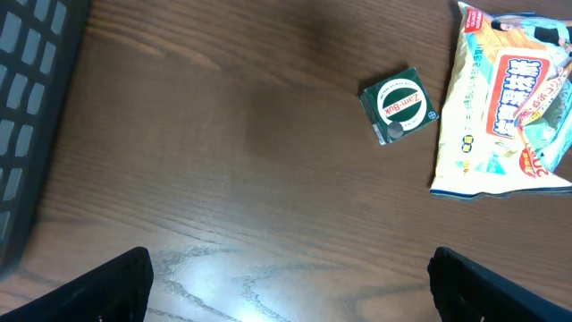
Any idea how far the surface at column 483, row 124 is from the surface at column 422, row 200? In cm, please.
Answer:
Approximately 10.1 centimetres
Give me the depth of the surface at column 422, row 200. In cm, please.
Answer:
Approximately 32.9 centimetres
I'd like the distance from the camera to the surface at column 36, row 167. In cm, please.
Answer:
Approximately 25.9 centimetres
how far away is the surface at column 539, row 194 from the camera in this shot
In cm, please.
Answer:
Approximately 34.9 centimetres
What's the camera's distance to the surface at column 238, row 296? In cm, please.
Answer:
Approximately 29.7 centimetres
